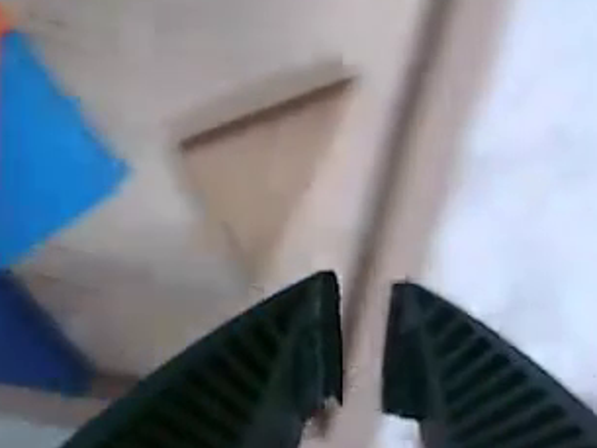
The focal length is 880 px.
Prompt: What's the distance to point (x=83, y=130) from the camera position? (Unit: cm)
Response: ~17.0 cm

Prompt: Kindly provide the distance between point (x=298, y=345) and point (x=83, y=130). (Unit: cm)
Response: ~7.5 cm

Prompt: Compute the depth of point (x=539, y=400) in camera coordinates. (Unit: cm)
Response: ~10.1 cm

Prompt: depth check: point (x=282, y=374) beyond point (x=484, y=171)? Return a boolean.
Response: False

Prompt: Distance of point (x=339, y=427) from the lens? (Unit: cm)
Response: ~19.8 cm

Prompt: Give the 3D distance separating point (x=339, y=427) and point (x=476, y=165). (Unit: cm)
Response: ~6.8 cm

Prompt: depth from camera for point (x=298, y=345)
(Unit: cm)
Response: ~11.6 cm

Prompt: How far from the camera would you say point (x=476, y=165) is? (Unit: cm)
Response: ~16.8 cm

